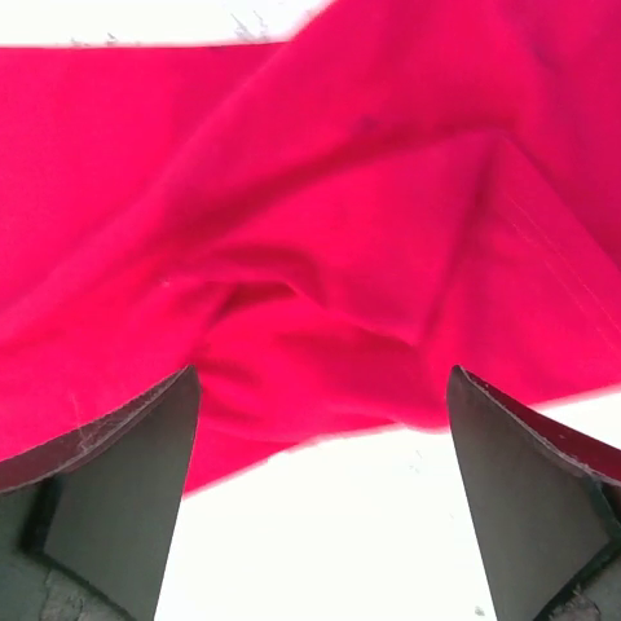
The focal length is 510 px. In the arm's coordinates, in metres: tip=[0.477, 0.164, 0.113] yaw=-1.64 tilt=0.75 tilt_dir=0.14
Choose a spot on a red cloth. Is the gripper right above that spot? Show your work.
Red cloth: at (403, 193)
Going straight down, the gripper lands at: (360, 329)
Offset right in the image ≈ 0.020 m
Offset up in the image ≈ 0.063 m
Image right, in the arm's axes = (cos(yaw), sin(yaw)) = (cos(-1.64), sin(-1.64)) = (-0.069, -0.998)
Image up, in the arm's axes = (-sin(yaw), cos(yaw)) = (0.998, -0.069)
Move = offset right × image right + offset up × image up = 0.020 × (-0.069, -0.998) + 0.063 × (0.998, -0.069) = (0.061, -0.024) m
Target = tip + move = (0.477, 0.164) + (0.061, -0.024) = (0.538, 0.140) m
Distance to move = √(0.061² + (-0.024)²) = 0.066 m
Lined up (within 0.02 m)? 0.066 ≥ 0.02, so no
